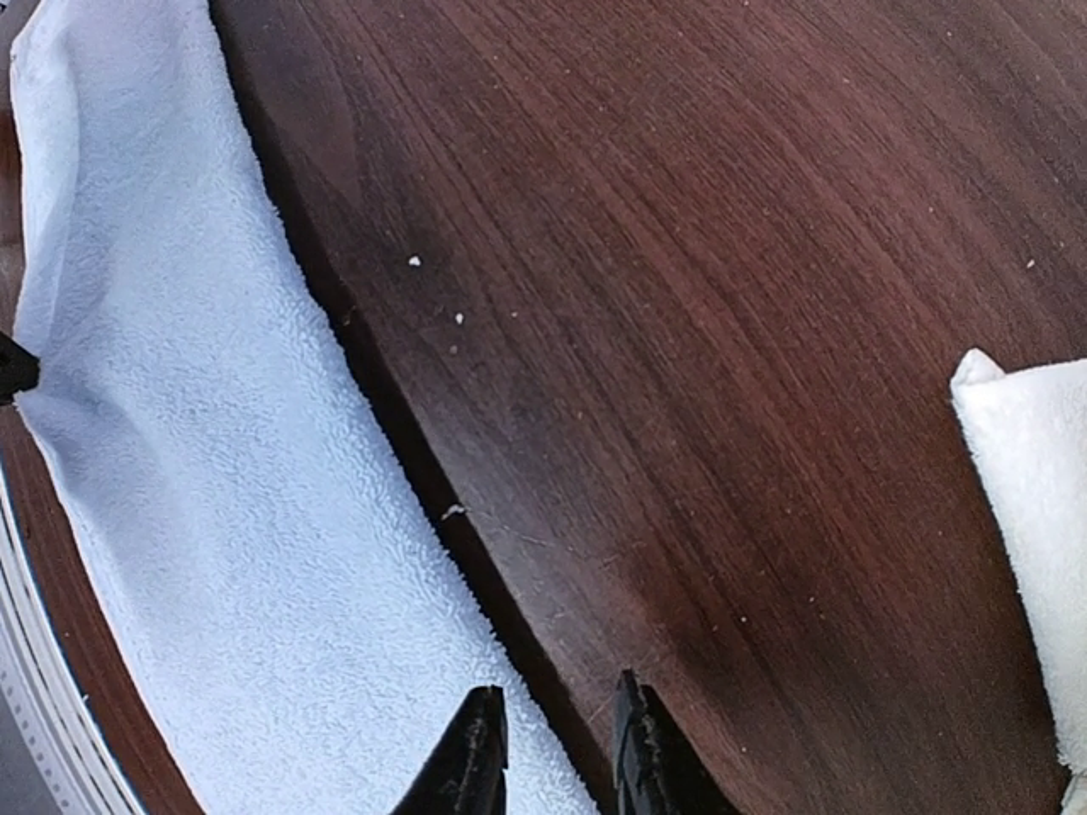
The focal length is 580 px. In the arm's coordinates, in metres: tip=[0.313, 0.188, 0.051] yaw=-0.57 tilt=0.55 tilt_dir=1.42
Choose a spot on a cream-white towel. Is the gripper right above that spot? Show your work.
Cream-white towel: at (299, 629)
Spot straight below the gripper: (601, 643)
Error right in the image ≈ -0.090 m
Error up in the image ≈ -0.006 m (measured in the arm's xy plane; from this camera angle, the point appears above the landing spot)
Image right, in the arm's axes = (cos(yaw), sin(yaw)) = (cos(-0.57), sin(-0.57)) = (0.842, -0.540)
Image up, in the arm's axes = (-sin(yaw), cos(yaw)) = (0.540, 0.842)
Move = error right * image right + error up * image up = -0.090 * (0.842, -0.540) + (-0.006) * (0.540, 0.842) = (-0.079, 0.044) m
Goal = tip + move = (0.313, 0.188) + (-0.079, 0.044) = (0.234, 0.232) m
Distance to move = sqrt((-0.079)^2 + 0.044^2) = 0.090 m
Lined up (within 0.02 m)? 0.090 >= 0.02, so no
